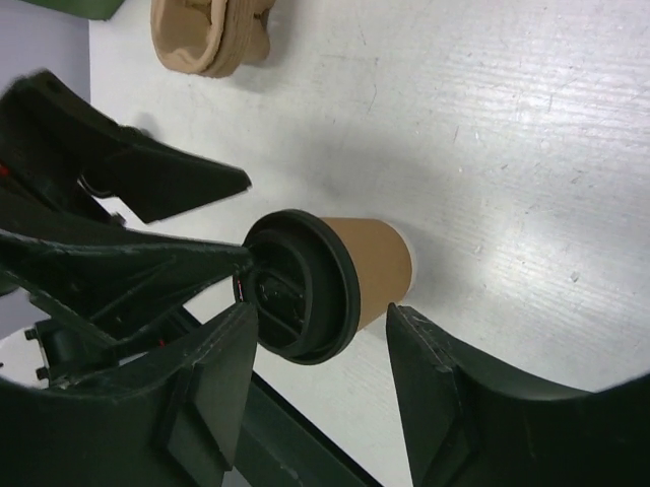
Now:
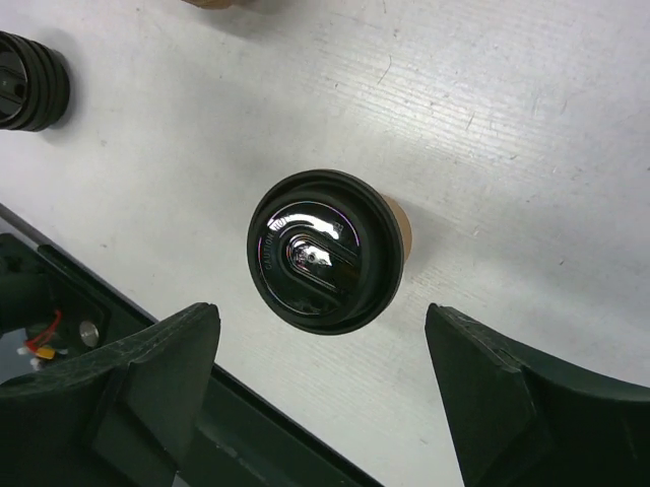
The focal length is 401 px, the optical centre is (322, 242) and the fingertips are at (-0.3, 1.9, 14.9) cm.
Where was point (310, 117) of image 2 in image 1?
[316, 155]
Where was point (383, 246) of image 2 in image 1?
[334, 271]
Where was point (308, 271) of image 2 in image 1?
[271, 304]
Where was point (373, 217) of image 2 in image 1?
[319, 249]
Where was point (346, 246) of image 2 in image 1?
[296, 278]
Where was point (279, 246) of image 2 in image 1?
[251, 282]
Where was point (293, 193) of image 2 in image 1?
[256, 233]
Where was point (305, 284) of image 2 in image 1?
[272, 317]
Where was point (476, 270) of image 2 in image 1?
[485, 292]
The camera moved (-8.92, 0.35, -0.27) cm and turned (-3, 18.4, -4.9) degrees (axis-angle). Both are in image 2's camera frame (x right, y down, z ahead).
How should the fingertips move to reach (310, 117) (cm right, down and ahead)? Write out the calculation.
In image 1: (316, 155)
Lens distortion: small
Corrected for the turn = (316, 155) rotated by (3, -18.4, 4.9) degrees = (190, 121)
Shift in x = 190 - 310 = -120 px
Pixels from centre = 190 - 322 = -132 px
Depth = (focal length * move right - pixels from centre * move ahead) / shift = (401 * (-8.92) - (-132) * (-0.27)) / (-120) = (-3576.92 - 35.64) / (-120) = -3612.56 / (-120) = 30.1 cm
Right of the camera = (x - centre x) * depth / focal length = (310 - 322) * 30.1 / 401 = -0.9 cm
Down from the camera = (y - centre y) * depth / focal length = (117 - 242) * 30.1 / 401 = -9.4 cm
From the fingertips = (right, down, depth) - fingertips = (-0.9, -9.4, 30.1) - (-0.3, 1.9, 14.9) = (-0.6, -11.3, 15.2) cm
Would closing now pinch that exact spot? no
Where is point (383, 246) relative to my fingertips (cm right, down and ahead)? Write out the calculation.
In image 1: (334, 271)
Lens distortion: small
Corrected for the turn = (334, 271) rotated by (3, -18.4, 4.9) degrees = (200, 246)
Shift in x = 200 - 383 = -183 px
Pixels from centre = 200 - 322 = -122 px
Depth = (focal length * move right - pixels from centre * move ahead) / shift = (401 * (-8.92) - (-122) * (-0.27)) / (-183) = (-3576.92 - 32.94) / (-183) = -3609.86 / (-183) = 19.7 cm
Right of the camera = (x - centre x) * depth / focal length = (383 - 322) * 19.7 / 401 = 3.0 cm
Down from the camera = (y - centre y) * depth / focal length = (246 - 242) * 19.7 / 401 = 0.2 cm
From the fingertips = (right, down, depth) - fingertips = (3.0, 0.2, 19.7) - (-0.3, 1.9, 14.9) = (3.3, -1.7, 4.8) cm
Would closing now pinch that exact spot? no
